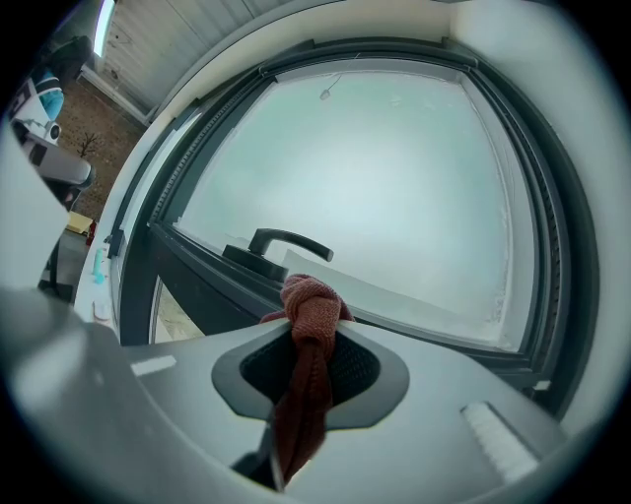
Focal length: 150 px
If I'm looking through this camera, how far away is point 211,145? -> Roughly 37.4 centimeters.
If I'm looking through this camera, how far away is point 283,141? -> Roughly 30.6 centimeters.
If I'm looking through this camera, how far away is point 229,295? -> Roughly 14.6 centimeters.
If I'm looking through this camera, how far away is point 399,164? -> Roughly 21.1 centimeters.
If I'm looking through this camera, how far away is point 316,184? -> Roughly 24.5 centimeters.
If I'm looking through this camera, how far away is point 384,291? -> Roughly 17.6 centimeters.
